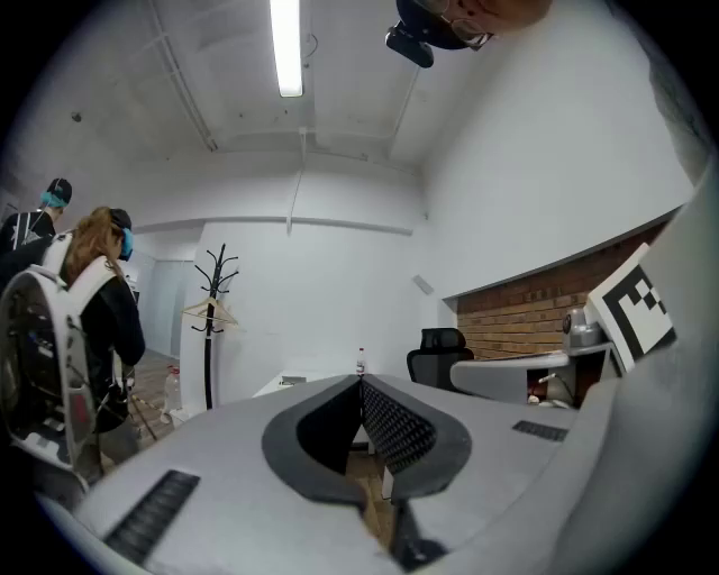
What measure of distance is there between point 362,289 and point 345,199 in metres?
1.00

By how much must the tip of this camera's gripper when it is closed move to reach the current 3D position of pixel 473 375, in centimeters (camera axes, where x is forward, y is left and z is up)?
(0.5, -8.6, -2.0)

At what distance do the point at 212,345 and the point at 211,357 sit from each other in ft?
0.40

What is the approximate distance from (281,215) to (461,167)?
1780 millimetres

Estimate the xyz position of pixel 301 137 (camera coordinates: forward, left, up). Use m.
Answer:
(1.538, 0.670, 1.738)

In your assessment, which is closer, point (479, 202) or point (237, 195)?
point (479, 202)

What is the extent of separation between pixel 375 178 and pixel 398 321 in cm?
167.8

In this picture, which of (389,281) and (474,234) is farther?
(389,281)

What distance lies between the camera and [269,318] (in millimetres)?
1417

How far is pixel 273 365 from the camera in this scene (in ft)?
4.34

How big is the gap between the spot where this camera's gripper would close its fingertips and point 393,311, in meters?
1.49

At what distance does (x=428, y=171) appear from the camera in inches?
67.30

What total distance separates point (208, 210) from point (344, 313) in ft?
6.64

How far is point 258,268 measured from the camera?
150.9 centimetres

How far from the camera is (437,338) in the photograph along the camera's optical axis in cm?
115.1

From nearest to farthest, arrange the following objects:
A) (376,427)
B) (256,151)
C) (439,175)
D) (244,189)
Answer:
(376,427)
(439,175)
(244,189)
(256,151)

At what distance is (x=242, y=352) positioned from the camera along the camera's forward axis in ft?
4.31

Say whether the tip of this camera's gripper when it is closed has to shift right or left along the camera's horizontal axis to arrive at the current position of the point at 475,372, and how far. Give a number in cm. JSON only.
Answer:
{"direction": "right", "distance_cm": 8.6}

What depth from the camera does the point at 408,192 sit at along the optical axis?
1.84 meters

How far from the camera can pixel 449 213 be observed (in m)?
1.39

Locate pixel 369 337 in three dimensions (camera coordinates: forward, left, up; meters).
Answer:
(1.474, -0.086, -0.454)

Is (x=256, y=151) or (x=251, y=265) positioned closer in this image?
(x=251, y=265)

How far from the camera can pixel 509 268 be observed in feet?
2.73

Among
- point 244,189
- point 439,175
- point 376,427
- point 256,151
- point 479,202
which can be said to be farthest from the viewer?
point 256,151

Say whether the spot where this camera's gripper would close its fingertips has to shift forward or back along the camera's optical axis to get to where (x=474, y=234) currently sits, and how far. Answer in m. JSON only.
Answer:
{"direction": "forward", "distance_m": 1.001}

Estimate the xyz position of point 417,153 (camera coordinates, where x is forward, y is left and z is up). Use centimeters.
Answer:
(173.9, -72.4, 167.3)

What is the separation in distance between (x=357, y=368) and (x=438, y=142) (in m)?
2.48
